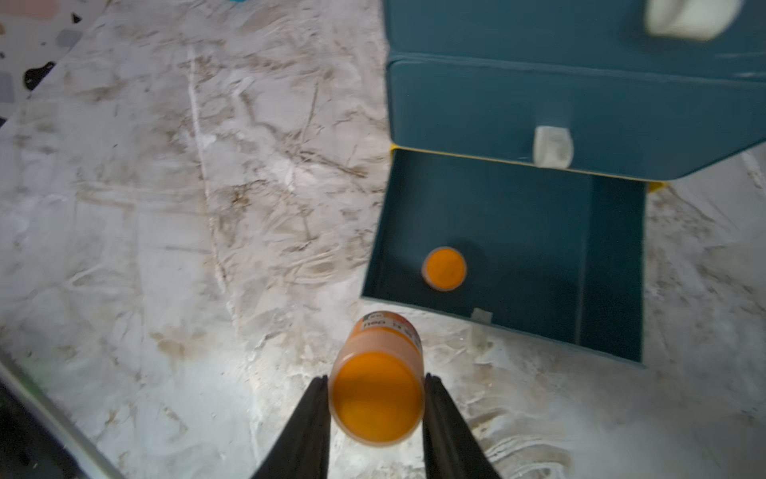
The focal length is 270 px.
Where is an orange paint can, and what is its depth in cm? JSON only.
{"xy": [376, 376], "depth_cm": 8.3}
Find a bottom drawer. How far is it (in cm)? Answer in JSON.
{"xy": [543, 230], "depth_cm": 24.8}
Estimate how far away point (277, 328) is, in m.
0.253
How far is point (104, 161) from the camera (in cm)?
31.1
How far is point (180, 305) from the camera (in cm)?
26.5
